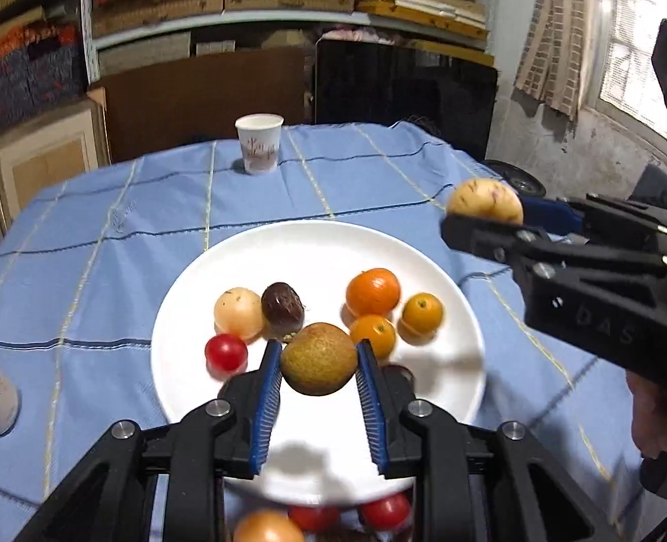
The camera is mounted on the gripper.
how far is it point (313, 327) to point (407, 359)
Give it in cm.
15.7

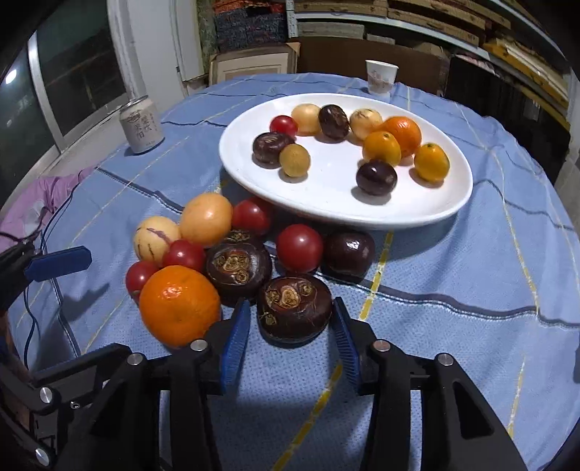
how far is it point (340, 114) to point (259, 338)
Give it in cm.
22.7

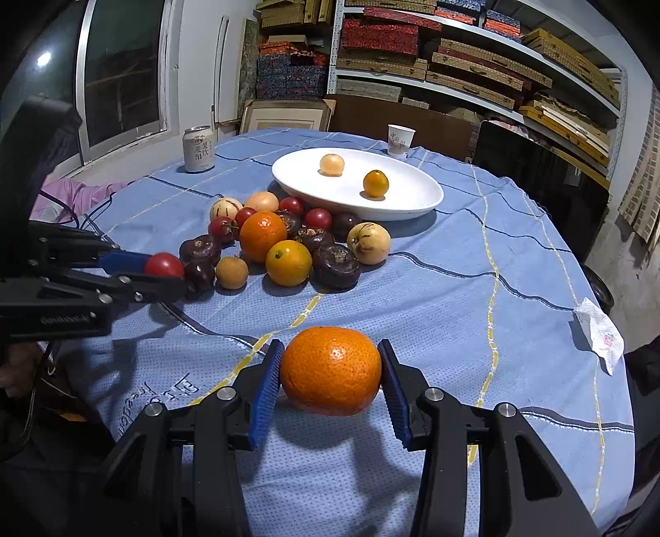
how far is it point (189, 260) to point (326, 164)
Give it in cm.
27.7

